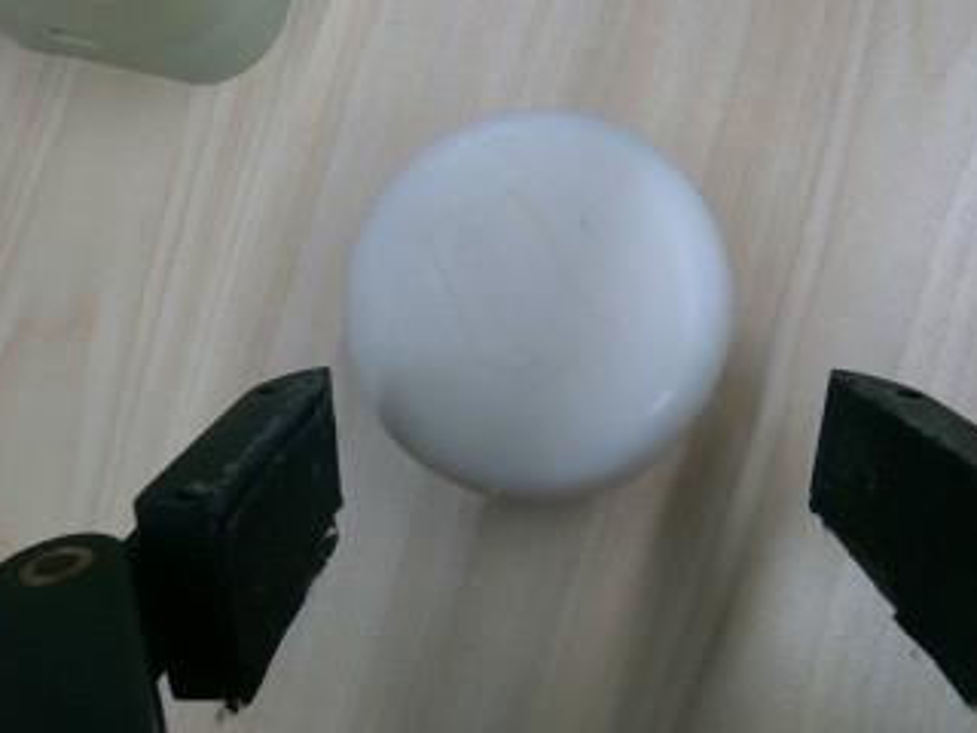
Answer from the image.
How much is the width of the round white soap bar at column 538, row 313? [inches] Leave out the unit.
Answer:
2.4
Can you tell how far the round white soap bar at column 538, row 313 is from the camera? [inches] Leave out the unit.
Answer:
4.0
